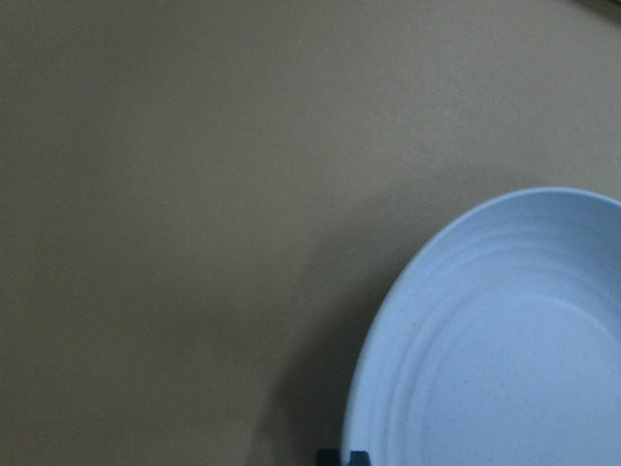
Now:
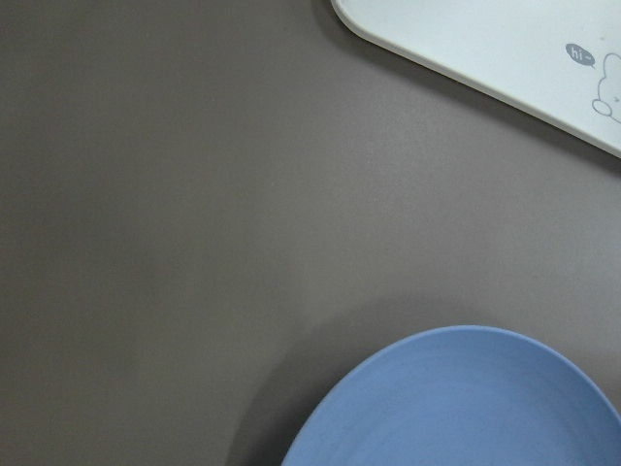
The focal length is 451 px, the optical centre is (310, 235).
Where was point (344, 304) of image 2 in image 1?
[382, 173]
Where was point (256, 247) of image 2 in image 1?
[282, 104]
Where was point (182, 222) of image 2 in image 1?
[198, 73]
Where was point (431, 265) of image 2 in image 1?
[480, 138]
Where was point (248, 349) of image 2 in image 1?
[274, 213]
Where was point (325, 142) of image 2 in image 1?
out of view
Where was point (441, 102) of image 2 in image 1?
out of view
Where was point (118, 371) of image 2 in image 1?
[127, 226]
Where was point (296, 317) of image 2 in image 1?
[327, 183]
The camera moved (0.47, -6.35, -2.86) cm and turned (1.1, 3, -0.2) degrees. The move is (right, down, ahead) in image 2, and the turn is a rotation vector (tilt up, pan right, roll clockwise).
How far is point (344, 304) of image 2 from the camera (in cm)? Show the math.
Same point in image 1: (382, 173)
Lens distortion: small
Corrected for the turn = (382, 173) rotated by (-1.1, -3, 0.2) degrees = (358, 182)
Parallax in y = 182 - 304 = -122 px
Pixels from centre = 182 - 235 = -53 px
Depth = (focal length * move down - pixels from centre * move ahead) / parallax = (451 * (-6.35) - (-53) * (-2.86)) / (-122) = (-2863.85 - 151.58) / (-122) = -3015.43 / (-122) = 24.7 cm
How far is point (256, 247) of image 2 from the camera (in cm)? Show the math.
Same point in image 1: (282, 104)
Lens distortion: small
Corrected for the turn = (282, 104) rotated by (-1.1, -3, 0.2) degrees = (259, 113)
Parallax in y = 113 - 247 = -134 px
Pixels from centre = 113 - 235 = -122 px
Depth = (focal length * move down - pixels from centre * move ahead) / parallax = (451 * (-6.35) - (-122) * (-2.86)) / (-134) = (-2863.85 - 348.92) / (-134) = -3212.77 / (-134) = 24.0 cm
